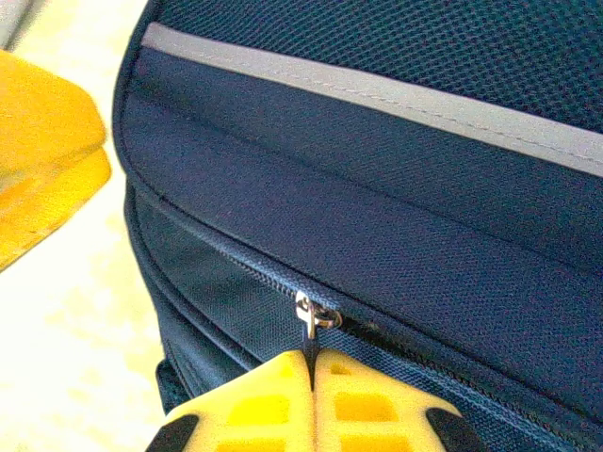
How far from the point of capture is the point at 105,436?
0.230 meters

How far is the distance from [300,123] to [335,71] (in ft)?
0.064

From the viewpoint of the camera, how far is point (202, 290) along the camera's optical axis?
0.140 meters

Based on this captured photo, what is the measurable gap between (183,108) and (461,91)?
9.8 cm

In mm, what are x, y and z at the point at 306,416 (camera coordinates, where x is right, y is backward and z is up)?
(0, -62, -32)

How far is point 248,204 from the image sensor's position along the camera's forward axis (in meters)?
0.119

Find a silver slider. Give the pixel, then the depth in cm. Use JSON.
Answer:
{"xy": [316, 311], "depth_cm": 9.9}

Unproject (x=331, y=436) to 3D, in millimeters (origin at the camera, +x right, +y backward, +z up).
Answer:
(4, -56, -33)

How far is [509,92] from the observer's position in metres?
0.095

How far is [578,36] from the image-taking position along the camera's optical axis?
3.43 inches

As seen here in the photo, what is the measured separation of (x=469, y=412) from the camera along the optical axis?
0.330ft

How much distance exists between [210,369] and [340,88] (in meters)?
0.118

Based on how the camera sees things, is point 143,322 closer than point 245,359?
No

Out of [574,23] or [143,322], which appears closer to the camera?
[574,23]

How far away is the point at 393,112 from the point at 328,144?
21mm

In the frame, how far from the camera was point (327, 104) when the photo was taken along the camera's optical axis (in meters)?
0.114

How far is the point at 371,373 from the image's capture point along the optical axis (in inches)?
3.02
